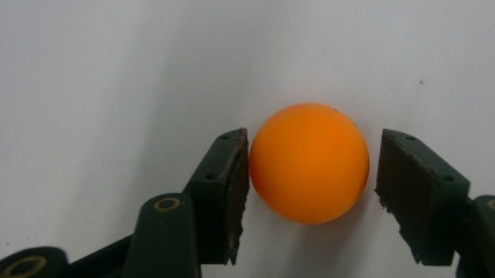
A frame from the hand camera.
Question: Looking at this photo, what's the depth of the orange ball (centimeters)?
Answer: 8 cm

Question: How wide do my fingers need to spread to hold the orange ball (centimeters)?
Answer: 4 cm

